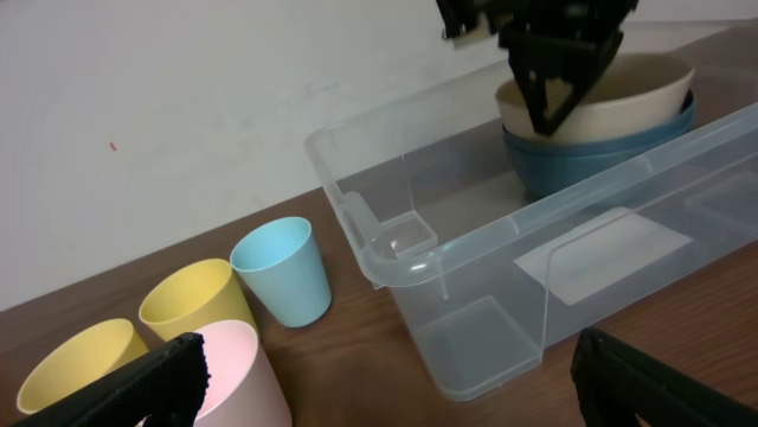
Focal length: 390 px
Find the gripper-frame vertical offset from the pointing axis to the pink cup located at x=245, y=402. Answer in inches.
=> Down: 4.7 inches.
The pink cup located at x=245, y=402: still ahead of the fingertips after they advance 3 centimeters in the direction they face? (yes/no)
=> Yes.
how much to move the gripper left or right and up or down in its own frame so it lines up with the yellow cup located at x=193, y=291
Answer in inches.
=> Left: 6.7 inches, down: 5.6 inches.
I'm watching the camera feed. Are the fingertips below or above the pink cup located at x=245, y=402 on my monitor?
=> Above.
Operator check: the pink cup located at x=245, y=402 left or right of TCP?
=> Left.
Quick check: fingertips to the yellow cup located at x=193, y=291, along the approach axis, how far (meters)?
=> 0.210 meters.
